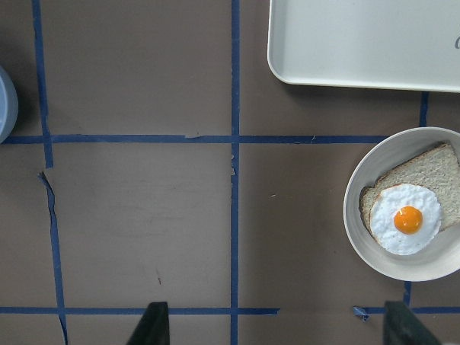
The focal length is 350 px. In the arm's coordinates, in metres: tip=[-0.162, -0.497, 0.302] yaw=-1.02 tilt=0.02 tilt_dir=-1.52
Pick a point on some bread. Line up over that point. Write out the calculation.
Bread: at (436, 170)
Where the gripper would land: (252, 199)
Error right in the image: about 0.230 m
Error up in the image: about 0.032 m
Image right, in the arm's axes = (cos(yaw), sin(yaw)) = (cos(-1.02), sin(-1.02)) = (0.523, -0.852)
Image up, in the arm's axes = (-sin(yaw), cos(yaw)) = (0.852, 0.523)
Move = error right * image right + error up * image up = 0.230 * (0.523, -0.852) + 0.032 * (0.852, 0.523) = (0.148, -0.179) m
New position = tip + move = (-0.162, -0.497) + (0.148, -0.179) = (-0.014, -0.676) m
Distance to move = sqrt(0.148^2 + (-0.179)^2) = 0.232 m
Lined up before the move (within 0.02 m)? 0.232 >= 0.02, so no
